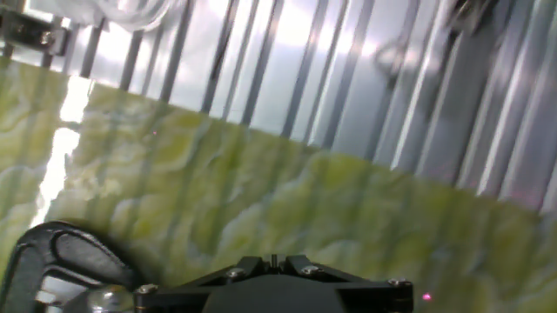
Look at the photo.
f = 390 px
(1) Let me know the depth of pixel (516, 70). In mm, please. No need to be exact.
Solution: ~349 millimeters
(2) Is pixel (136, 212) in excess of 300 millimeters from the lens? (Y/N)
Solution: Y
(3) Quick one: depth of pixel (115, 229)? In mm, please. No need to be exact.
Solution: ~373 millimeters
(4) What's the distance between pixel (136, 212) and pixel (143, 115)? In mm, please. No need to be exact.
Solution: ~92 millimeters
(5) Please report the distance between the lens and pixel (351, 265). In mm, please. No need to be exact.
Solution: ~360 millimeters
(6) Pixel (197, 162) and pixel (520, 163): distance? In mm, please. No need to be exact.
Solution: ~289 millimeters
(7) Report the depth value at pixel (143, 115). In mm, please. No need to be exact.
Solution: ~369 millimeters
